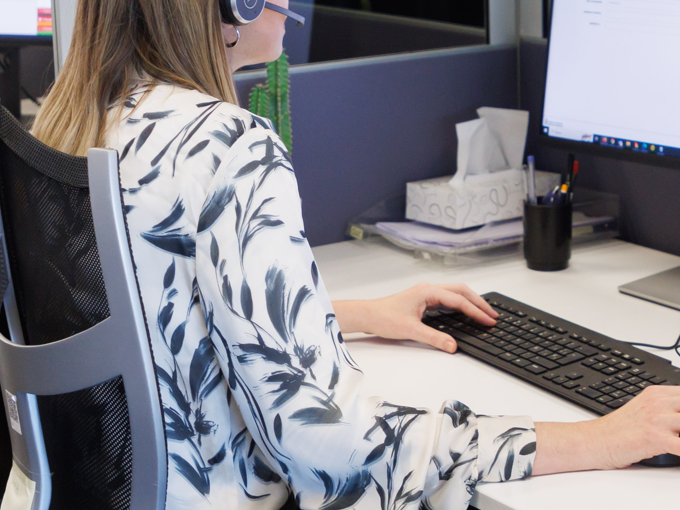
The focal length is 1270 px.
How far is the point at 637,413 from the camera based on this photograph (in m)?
1.18

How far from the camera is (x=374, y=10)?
288 centimetres

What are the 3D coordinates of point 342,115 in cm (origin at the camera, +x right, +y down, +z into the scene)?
(0, -20, 182)

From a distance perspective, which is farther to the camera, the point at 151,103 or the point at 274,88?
the point at 274,88

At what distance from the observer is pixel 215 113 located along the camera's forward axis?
113 centimetres

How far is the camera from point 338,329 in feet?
3.82

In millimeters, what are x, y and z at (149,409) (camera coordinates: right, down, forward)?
(-160, 130, 1065)

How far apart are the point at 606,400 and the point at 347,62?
0.71 m

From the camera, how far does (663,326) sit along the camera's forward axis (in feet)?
5.07

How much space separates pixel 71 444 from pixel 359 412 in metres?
0.27

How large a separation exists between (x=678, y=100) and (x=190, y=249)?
0.77m

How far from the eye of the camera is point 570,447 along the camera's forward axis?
3.80 feet

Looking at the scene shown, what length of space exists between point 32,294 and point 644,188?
100cm

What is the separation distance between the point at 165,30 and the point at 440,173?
0.82 m

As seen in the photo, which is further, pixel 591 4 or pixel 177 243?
pixel 591 4

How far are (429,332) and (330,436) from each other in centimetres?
39

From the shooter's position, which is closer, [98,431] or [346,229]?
[98,431]

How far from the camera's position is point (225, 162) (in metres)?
1.09

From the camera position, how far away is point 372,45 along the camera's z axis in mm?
2135

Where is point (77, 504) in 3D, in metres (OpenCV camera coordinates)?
(-0.24, 0.23, 1.18)

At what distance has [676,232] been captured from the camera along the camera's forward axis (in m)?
1.81
